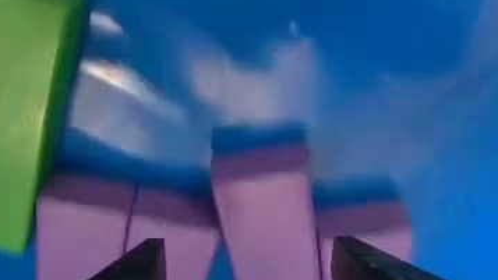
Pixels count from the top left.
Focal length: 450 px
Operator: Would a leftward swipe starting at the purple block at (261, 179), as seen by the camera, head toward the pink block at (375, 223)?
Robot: no
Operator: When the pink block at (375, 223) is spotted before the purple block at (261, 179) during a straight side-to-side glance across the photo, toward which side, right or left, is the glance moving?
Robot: left
